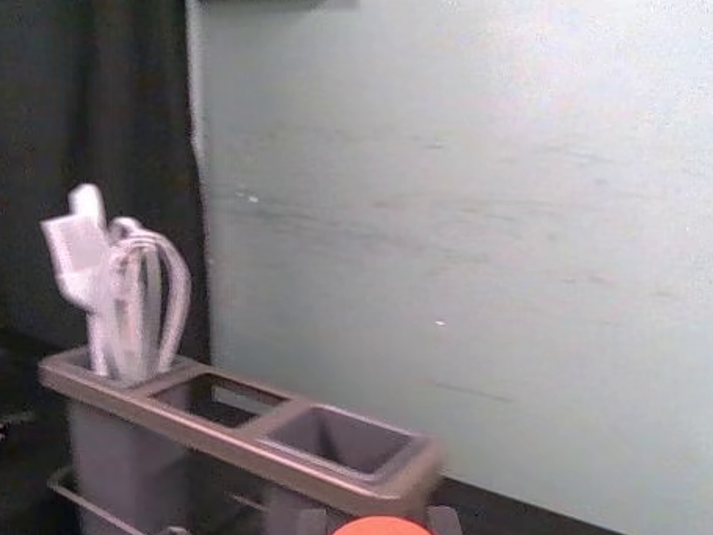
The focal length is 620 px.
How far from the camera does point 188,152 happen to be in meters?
0.973

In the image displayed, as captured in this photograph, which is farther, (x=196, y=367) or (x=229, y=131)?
(x=229, y=131)

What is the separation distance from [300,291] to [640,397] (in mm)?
498

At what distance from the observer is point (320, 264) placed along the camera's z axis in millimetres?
939

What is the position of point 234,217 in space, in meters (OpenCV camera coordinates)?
(-0.198, -0.080, 1.000)

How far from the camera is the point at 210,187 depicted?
3.319ft

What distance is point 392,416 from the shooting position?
92.8 centimetres

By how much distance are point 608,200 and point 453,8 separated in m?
0.297

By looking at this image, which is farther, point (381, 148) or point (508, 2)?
point (381, 148)

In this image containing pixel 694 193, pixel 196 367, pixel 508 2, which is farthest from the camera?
pixel 508 2

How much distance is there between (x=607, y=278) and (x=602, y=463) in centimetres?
24.4

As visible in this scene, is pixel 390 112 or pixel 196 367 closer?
pixel 196 367

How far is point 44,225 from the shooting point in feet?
2.901

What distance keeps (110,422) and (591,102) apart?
0.620 metres

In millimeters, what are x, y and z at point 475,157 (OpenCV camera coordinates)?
(150, -138, 797)

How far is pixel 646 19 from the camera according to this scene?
0.679 m

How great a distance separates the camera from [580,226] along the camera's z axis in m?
0.752

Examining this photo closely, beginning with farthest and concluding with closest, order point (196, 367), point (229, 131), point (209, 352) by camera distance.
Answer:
point (209, 352) > point (229, 131) > point (196, 367)

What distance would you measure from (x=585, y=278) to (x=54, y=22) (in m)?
0.769

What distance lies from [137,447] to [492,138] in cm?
59.1

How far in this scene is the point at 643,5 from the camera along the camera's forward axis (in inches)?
26.69

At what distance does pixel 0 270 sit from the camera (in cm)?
85.9

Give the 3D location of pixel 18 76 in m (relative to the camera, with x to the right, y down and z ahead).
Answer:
(-0.451, -0.255, 0.816)
